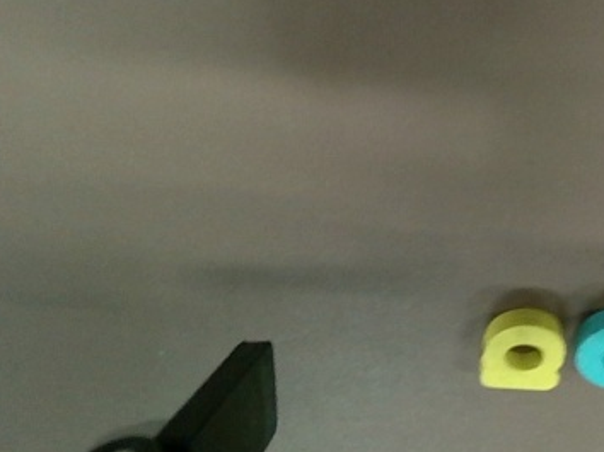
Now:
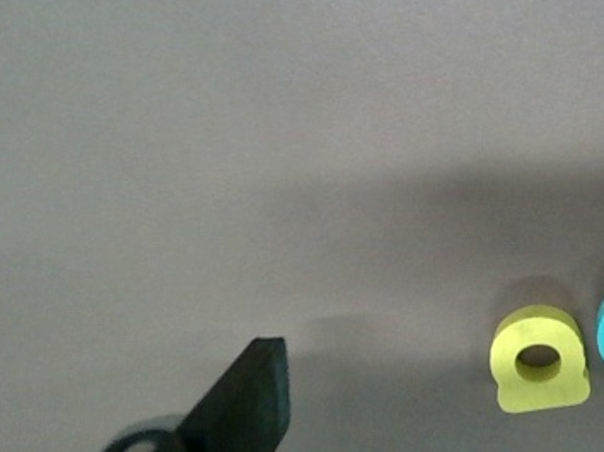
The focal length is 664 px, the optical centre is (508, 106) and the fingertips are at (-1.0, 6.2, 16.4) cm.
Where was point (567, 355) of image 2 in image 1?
[549, 355]
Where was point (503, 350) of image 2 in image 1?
[493, 345]
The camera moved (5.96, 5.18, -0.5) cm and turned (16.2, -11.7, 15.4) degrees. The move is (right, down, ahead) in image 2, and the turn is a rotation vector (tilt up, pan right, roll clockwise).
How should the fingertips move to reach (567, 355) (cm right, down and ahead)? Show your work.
In image 1: (549, 355)
Lens distortion: small
Without the rotation = (549, 355) rotated by (-16.2, 11.7, -15.4) degrees = (817, 574)
Shift in x = 817 - 567 = 250 px
Pixels from centre = 817 - 508 = 309 px
Depth = (focal length * move right - pixels from centre * move ahead) / shift = (664 * 5.96 - 309 * (-0.5)) / 250 = (3957.44 - (-154.5)) / 250 = 4111.94 / 250 = 16.4 cm
Right of the camera = (x - centre x) * depth / focal length = (567 - 508) * 16.4 / 664 = 1.5 cm
Down from the camera = (y - centre y) * depth / focal length = (355 - 106) * 16.4 / 664 = 6.1 cm
From the fingertips = (right, down, depth) - fingertips = (1.5, 6.1, 16.4) - (-1.0, 6.2, 16.4) = (2.5, -0.1, 0.0) cm
Is that point where the fingertips would close? maybe
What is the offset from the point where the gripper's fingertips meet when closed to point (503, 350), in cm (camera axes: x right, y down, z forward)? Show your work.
In image 1: (493, 345)
Lens distortion: small
Without the rotation = (493, 345) rotated by (-16.2, 11.7, -15.4) degrees = (744, 572)
Shift in x = 744 - 503 = 241 px
Pixels from centre = 744 - 508 = 236 px
Depth = (focal length * move right - pixels from centre * move ahead) / shift = (664 * 5.96 - 236 * (-0.5)) / 241 = (3957.44 - (-118)) / 241 = 4075.44 / 241 = 16.9 cm
Right of the camera = (x - centre x) * depth / focal length = (503 - 508) * 16.9 / 664 = -0.1 cm
Down from the camera = (y - centre y) * depth / focal length = (350 - 106) * 16.9 / 664 = 6.2 cm
From the fingertips = (right, down, depth) - fingertips = (-0.1, 6.2, 16.9) - (-1.0, 6.2, 16.4) = (0.9, 0.0, 0.5) cm
Is that point where the fingertips would close? yes
